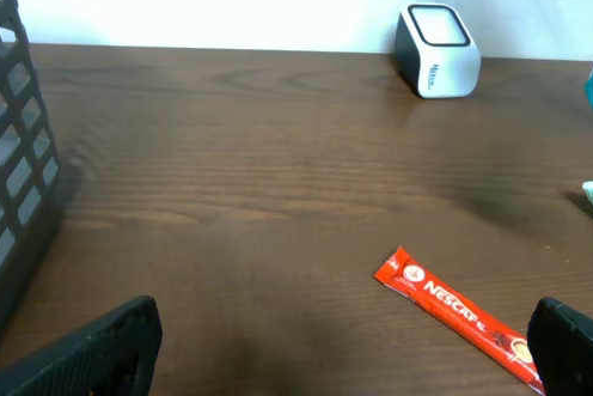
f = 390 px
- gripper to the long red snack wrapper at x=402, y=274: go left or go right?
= right
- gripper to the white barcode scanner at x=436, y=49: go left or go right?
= right
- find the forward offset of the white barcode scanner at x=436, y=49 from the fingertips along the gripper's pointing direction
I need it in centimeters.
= 43.4
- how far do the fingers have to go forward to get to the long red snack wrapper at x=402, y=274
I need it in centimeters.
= 15.2
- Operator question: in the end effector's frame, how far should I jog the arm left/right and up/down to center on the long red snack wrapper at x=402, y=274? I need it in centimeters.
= right by 4.4, down by 11.2
